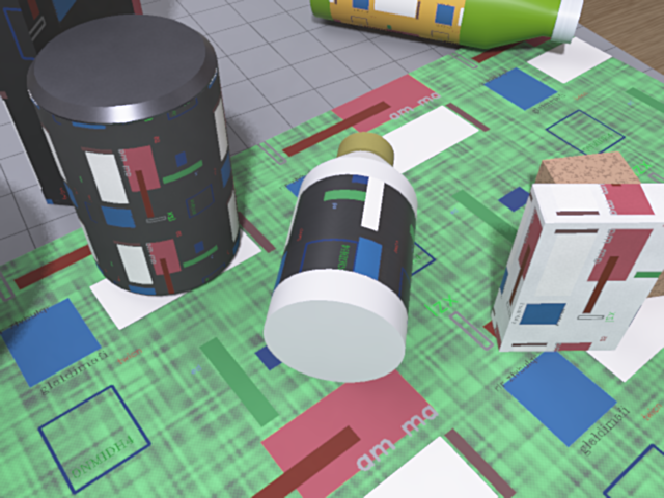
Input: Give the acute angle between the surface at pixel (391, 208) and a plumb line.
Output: 54 deg.
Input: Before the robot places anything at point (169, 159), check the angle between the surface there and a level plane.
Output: 90 deg.
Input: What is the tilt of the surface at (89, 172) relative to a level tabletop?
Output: 90 deg.
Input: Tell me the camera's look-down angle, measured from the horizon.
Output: 48 deg.
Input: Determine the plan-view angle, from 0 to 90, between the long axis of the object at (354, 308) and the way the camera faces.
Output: 8 deg.
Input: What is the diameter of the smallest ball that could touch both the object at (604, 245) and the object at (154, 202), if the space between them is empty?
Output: 12.9 centimetres.
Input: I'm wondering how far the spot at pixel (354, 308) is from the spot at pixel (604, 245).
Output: 9.7 centimetres.
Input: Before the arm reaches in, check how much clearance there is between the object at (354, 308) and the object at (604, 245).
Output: 4.0 centimetres.
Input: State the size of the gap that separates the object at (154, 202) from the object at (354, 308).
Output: 2.9 centimetres.
